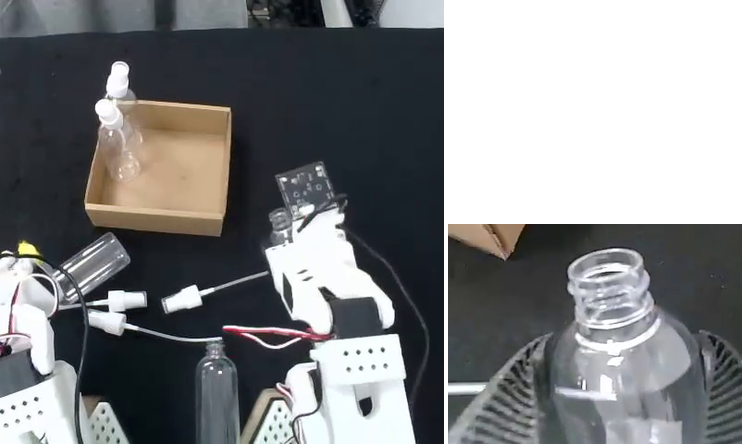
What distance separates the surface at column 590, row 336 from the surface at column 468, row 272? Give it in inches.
That's roughly 4.6 in.
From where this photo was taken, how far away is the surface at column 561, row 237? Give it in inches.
The camera is 8.3 in from the surface at column 561, row 237.
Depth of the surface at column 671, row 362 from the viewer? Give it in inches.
I'd estimate 4.4 in.
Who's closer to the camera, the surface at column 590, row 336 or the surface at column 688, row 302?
That would be the surface at column 590, row 336.
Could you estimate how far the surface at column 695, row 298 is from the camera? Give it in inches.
8.1 in or so.
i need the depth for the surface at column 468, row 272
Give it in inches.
Close to 8.2 in.
